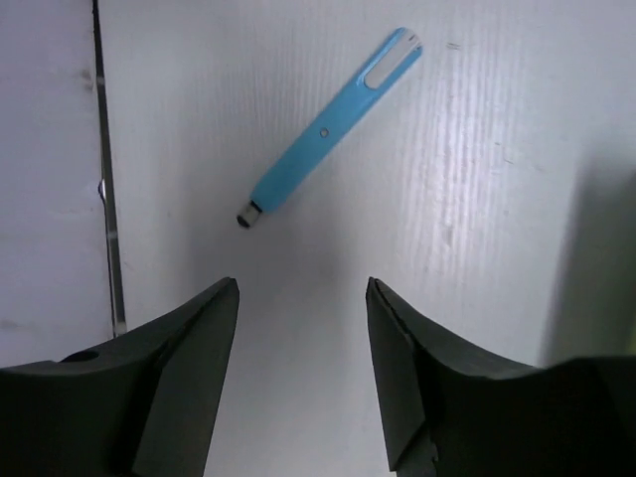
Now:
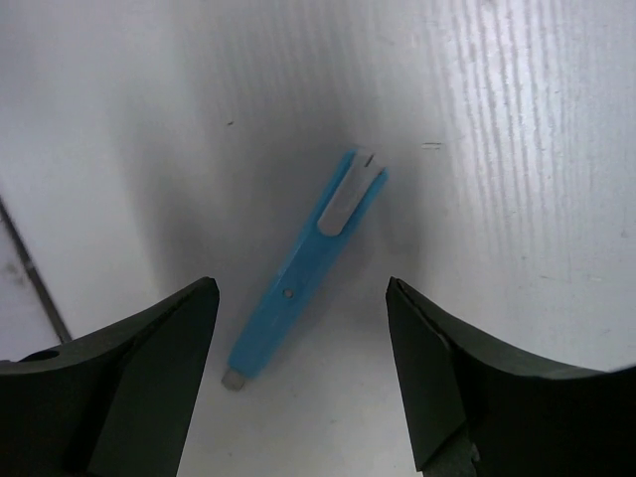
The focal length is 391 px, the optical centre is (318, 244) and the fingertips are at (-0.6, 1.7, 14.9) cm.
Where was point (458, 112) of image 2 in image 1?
[475, 26]
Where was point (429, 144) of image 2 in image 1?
[451, 44]
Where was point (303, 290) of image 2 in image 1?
[336, 132]
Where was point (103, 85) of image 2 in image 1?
out of view
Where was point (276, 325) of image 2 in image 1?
[305, 161]
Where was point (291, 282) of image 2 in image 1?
[328, 123]
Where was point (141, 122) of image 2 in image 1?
out of view
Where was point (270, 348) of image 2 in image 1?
[293, 183]
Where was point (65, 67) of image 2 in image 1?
out of view
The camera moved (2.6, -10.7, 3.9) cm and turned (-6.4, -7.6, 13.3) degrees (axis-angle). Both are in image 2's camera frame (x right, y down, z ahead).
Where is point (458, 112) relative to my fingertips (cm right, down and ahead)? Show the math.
Same point in image 1: (475, 26)
Lens distortion: small
Without the rotation = (475, 26) rotated by (6.4, 7.6, -13.3) degrees = (485, -93)
Shift in y = -93 − 112 = -205 px
Pixels from centre = -93 − 244 = -337 px
Depth = (focal length × move down − pixels from centre × move ahead) / shift = (391 × (-10.7) − (-337) × 3.9) / (-205) = (-4183.7 − (-1314.3)) / (-205) = -2869.4 / (-205) = 14.0 cm
Right of the camera = (x − centre x) × depth / focal length = (458 − 318) × 14.0 / 391 = 5.0 cm
Down from the camera = (y − centre y) × depth / focal length = (112 − 244) × 14.0 / 391 = -4.7 cm
From the fingertips = (right, down, depth) − fingertips = (5.0, -4.7, 14.0) − (-0.6, 1.7, 14.9) = (5.6, -6.4, -0.9) cm
Between the fingers? no
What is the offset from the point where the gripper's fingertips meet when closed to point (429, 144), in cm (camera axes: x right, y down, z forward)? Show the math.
Same point in image 1: (451, 44)
Lens distortion: small
Without the rotation = (451, 44) rotated by (6.4, 7.6, -13.3) degrees = (461, -62)
Shift in y = -62 − 144 = -206 px
Pixels from centre = -62 − 244 = -306 px
Depth = (focal length × move down − pixels from centre × move ahead) / shift = (391 × (-10.7) − (-306) × 3.9) / (-206) = (-4183.7 − (-1193.4)) / (-206) = -2990.3 / (-206) = 14.5 cm
Right of the camera = (x − centre x) × depth / focal length = (429 − 318) × 14.5 / 391 = 4.1 cm
Down from the camera = (y − centre y) × depth / focal length = (144 − 244) × 14.5 / 391 = -3.7 cm
From the fingertips = (right, down, depth) − fingertips = (4.1, -3.7, 14.5) − (-0.6, 1.7, 14.9) = (4.7, -5.4, -0.4) cm
Between the fingers? no
